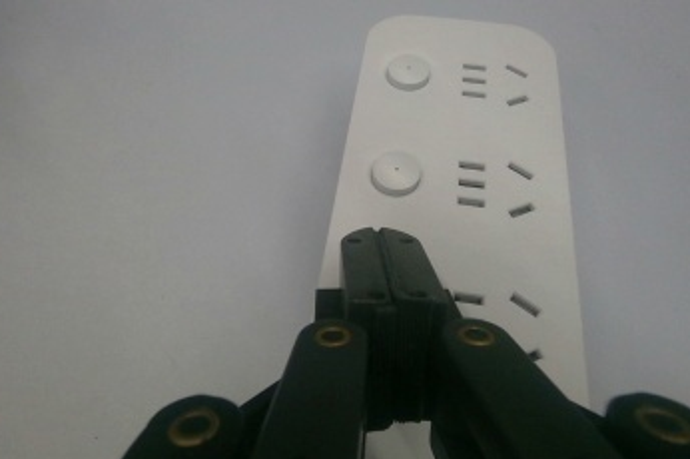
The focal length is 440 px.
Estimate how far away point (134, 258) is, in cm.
15.3
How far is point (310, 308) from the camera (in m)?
0.14
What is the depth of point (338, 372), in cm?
6.3
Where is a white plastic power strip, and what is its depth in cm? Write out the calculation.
Location: (453, 168)
Edge pixels: (342, 175), (571, 219)
Apparent size = sqrt((571 - 342)**2 + (219 - 175)**2) = 233 px
True size ~ 6.6 cm
Distance = focal length * true size / apparent size = 440 * 6.6 / 233 = 12.5 cm
